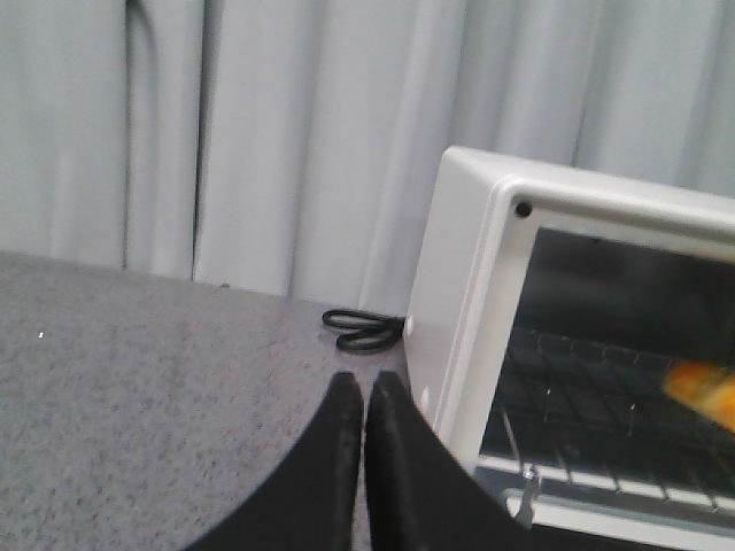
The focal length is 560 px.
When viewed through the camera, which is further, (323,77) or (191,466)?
(323,77)

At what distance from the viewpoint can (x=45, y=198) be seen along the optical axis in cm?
59.8

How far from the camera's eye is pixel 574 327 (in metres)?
0.527

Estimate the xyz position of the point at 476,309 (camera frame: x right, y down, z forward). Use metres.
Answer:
(0.053, 0.028, 0.280)

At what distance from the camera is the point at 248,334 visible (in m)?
0.523

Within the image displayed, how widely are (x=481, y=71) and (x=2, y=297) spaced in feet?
1.670

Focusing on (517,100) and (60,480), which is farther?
(517,100)

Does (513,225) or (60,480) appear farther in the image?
(60,480)

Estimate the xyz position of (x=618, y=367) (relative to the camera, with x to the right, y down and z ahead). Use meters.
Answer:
(0.233, 0.107, 0.531)

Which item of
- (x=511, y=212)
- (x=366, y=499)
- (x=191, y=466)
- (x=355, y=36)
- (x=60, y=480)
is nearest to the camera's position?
(x=366, y=499)

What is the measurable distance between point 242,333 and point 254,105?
0.229m

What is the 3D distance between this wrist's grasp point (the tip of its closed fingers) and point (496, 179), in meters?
0.179

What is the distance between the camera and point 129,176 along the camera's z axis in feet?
1.963

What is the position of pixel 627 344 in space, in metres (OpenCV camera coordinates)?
(0.241, 0.086, 0.529)

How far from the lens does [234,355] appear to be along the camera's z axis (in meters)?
0.482

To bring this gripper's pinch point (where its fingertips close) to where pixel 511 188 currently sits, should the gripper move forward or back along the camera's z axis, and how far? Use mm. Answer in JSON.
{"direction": "forward", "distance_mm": 145}

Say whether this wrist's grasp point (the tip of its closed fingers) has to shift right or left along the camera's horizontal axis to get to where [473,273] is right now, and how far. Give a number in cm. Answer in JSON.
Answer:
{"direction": "right", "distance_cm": 5.3}

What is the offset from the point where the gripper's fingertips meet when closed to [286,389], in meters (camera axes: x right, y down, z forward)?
(-0.063, 0.074, 0.326)

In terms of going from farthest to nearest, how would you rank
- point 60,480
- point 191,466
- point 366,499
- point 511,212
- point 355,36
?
point 355,36 → point 191,466 → point 60,480 → point 511,212 → point 366,499

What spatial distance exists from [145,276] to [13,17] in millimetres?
278

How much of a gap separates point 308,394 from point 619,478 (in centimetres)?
22.3

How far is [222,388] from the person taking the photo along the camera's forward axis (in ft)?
1.404

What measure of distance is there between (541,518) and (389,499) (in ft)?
0.847

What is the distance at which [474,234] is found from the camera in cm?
28.6

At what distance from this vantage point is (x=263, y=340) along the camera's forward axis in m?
0.516

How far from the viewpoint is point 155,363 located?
1.466ft

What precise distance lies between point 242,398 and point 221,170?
264 millimetres
